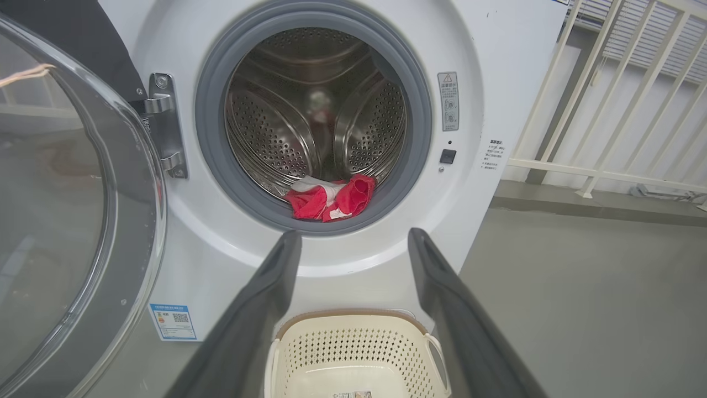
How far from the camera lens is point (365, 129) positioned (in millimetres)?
739

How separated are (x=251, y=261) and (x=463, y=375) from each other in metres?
0.471

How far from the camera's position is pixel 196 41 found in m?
0.318

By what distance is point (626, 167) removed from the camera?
1.460 meters

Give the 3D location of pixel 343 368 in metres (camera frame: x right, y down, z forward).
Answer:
(-0.024, 0.341, 0.588)

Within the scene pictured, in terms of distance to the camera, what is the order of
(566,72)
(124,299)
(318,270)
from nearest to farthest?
(124,299) → (318,270) → (566,72)

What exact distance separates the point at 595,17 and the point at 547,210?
92.9 centimetres

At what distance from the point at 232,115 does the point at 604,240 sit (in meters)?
1.708

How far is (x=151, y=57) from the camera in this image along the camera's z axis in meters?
0.317

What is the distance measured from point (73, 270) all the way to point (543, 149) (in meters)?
1.895

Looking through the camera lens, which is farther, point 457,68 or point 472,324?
point 457,68

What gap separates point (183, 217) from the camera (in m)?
0.418

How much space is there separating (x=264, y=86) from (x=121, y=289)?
581 millimetres

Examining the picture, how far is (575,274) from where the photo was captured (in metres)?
1.014

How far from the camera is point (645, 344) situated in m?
0.752

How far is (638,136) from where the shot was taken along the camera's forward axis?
137.7 cm

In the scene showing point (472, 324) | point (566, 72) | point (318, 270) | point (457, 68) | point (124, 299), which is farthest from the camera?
point (566, 72)

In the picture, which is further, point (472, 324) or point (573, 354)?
point (573, 354)

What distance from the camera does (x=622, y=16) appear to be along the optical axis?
108.7cm

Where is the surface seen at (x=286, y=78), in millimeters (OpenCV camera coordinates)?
(-175, -348, 674)

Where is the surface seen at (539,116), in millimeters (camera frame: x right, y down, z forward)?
(1000, -534, 1420)

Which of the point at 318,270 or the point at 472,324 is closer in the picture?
the point at 472,324

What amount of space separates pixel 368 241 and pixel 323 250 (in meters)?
0.085
